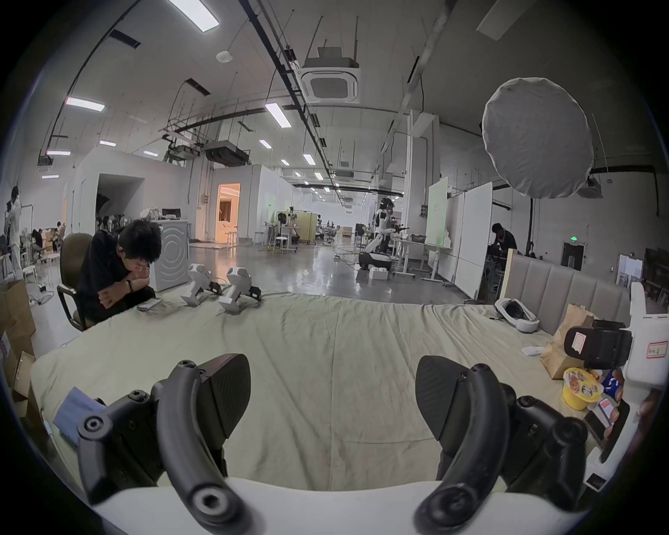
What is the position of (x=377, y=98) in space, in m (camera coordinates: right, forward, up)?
(1.218, 4.124, 4.804)

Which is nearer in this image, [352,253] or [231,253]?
[231,253]

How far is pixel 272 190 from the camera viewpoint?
6812 millimetres

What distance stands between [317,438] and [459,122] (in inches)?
304.69

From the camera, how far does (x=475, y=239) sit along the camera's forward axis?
253.0cm

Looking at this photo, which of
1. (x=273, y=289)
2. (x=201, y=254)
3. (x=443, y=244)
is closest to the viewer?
(x=273, y=289)

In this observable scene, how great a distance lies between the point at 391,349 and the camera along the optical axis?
58.1 centimetres

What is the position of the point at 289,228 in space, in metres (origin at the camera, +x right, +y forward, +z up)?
(-1.399, 5.949, 1.250)

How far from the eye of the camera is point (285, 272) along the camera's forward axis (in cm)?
359.9

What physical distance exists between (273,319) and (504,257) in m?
4.091

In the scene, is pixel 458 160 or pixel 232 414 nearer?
pixel 232 414

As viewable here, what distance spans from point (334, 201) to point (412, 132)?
368.2 cm

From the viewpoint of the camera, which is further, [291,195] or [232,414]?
[291,195]

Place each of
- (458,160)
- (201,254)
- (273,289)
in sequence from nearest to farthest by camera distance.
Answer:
(273,289)
(201,254)
(458,160)

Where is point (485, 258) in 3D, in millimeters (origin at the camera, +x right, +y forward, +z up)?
(2081, 2211, 138)

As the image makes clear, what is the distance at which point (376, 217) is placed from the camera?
3892 mm

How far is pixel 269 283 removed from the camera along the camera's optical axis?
2.886m

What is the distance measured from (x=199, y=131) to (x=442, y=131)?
8324 mm

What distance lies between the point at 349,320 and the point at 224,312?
50.7 cm

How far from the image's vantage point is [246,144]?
5.787 m

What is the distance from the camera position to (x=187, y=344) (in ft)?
1.504

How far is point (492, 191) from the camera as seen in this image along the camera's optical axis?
199.6cm

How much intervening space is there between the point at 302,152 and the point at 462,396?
25.635 feet
